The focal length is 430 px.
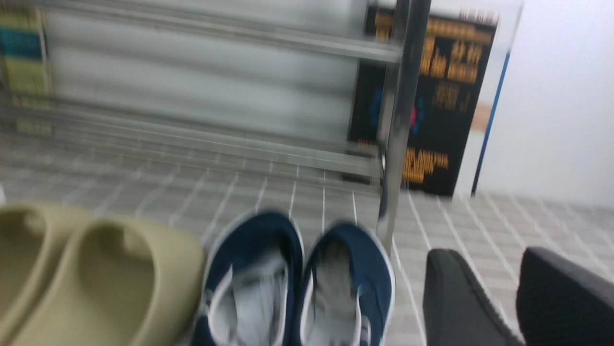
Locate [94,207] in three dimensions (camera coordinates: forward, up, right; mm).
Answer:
(542, -38, -264)

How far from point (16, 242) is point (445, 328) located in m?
0.383

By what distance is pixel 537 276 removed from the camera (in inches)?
4.38

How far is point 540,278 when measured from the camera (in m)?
0.110

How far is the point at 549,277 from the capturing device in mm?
106

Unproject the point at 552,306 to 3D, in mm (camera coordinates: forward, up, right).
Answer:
(105, -31, 59)

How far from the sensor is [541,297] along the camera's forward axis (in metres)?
0.109

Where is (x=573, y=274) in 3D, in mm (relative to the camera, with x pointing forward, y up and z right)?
(100, -22, 61)

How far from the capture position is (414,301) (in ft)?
1.400

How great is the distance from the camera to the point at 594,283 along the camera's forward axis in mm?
96

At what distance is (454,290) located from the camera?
9.3 cm

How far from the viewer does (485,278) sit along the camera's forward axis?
19.19 inches

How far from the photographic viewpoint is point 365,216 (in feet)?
1.922

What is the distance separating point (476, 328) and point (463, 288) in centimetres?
1.6
